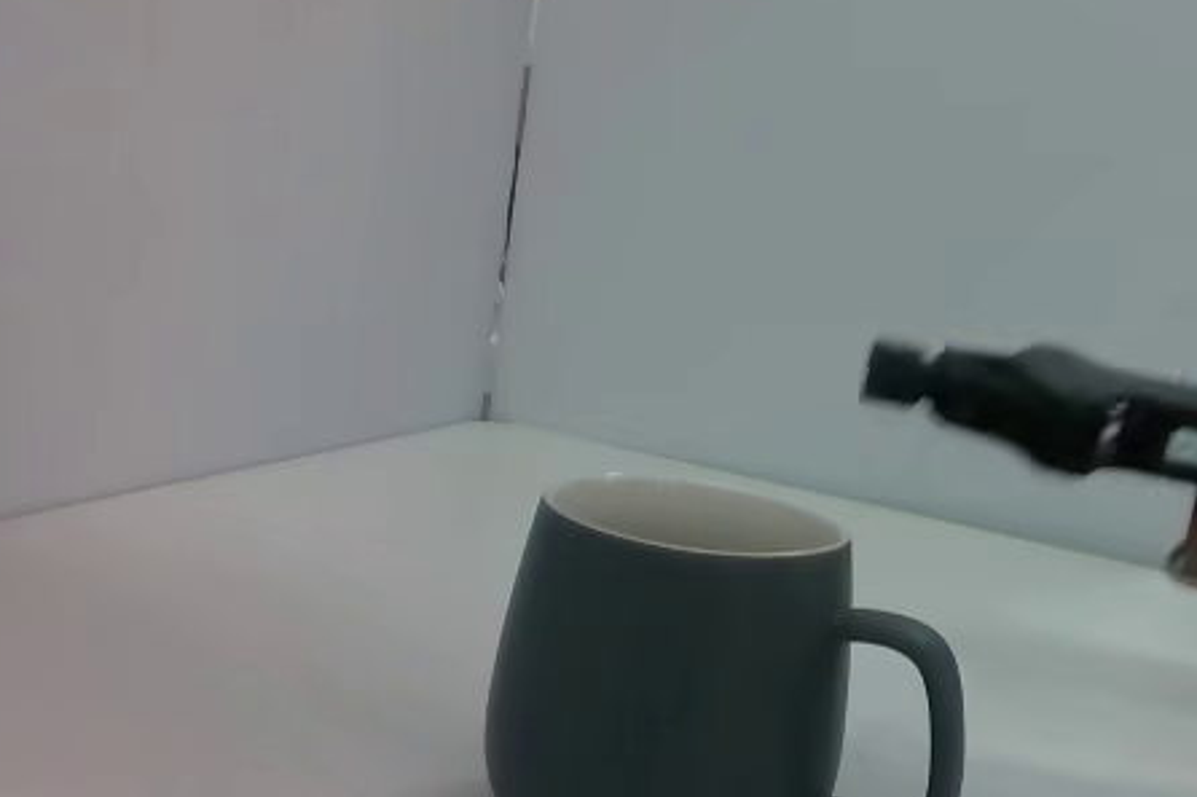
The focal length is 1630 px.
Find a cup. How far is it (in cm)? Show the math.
Location: (680, 626)
Edges: (498, 670), (961, 708)
Span in pixels = sqrt((961 - 498)**2 + (708 - 670)**2) = 465 px
Real span ~ 11.7 cm
Depth = focal length * real span / span in pixels = 1630 * 11.7 / 465 = 41.0 cm
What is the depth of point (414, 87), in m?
0.798
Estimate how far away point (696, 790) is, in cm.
39.5
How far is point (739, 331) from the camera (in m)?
0.900
